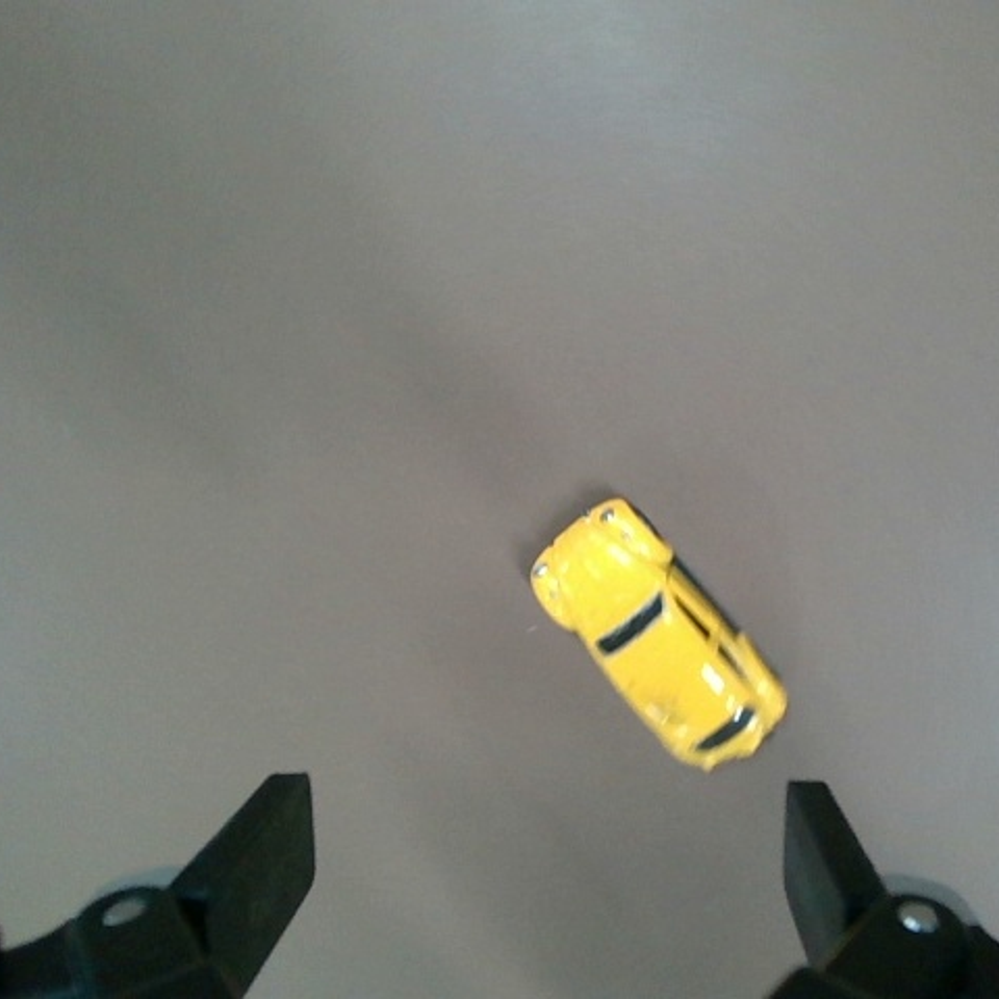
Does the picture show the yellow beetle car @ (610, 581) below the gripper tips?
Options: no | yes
no
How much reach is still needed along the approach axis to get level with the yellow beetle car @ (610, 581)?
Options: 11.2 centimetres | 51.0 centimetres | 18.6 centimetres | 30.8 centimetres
11.2 centimetres
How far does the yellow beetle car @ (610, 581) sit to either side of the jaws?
Right 1.3 centimetres
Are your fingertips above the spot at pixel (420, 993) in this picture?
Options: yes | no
yes
